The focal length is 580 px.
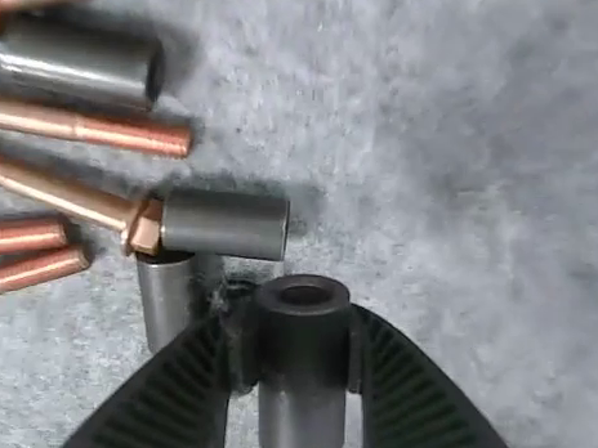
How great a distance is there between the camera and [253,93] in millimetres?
161

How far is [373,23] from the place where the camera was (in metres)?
0.151

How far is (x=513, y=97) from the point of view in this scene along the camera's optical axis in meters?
0.157

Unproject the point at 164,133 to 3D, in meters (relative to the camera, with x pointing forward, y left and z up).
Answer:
(0.159, 0.036, 0.024)

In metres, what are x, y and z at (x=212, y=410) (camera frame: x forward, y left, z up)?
(0.099, 0.015, -0.031)

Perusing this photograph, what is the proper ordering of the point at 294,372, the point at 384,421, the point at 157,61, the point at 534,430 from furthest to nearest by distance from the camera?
1. the point at 534,430
2. the point at 157,61
3. the point at 294,372
4. the point at 384,421

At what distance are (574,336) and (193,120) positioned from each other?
140 millimetres

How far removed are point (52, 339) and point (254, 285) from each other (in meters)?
0.072

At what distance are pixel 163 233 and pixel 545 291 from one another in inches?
4.71

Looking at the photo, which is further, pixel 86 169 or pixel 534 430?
pixel 534 430

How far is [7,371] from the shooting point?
20.8 centimetres

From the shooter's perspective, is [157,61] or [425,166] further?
[425,166]

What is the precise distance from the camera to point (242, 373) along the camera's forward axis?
0.386ft

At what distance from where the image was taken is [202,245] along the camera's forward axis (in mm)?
165

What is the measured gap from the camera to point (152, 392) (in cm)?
10.0

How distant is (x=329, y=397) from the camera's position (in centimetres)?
12.5

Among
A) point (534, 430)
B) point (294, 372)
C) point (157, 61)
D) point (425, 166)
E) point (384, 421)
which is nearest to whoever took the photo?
point (384, 421)

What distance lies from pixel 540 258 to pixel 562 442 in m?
0.080

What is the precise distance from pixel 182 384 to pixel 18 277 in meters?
0.099

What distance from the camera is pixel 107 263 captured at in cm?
18.7

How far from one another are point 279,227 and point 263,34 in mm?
52

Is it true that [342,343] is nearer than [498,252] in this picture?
Yes

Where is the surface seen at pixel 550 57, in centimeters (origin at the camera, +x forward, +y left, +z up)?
(15.2, -6.7, 4.4)
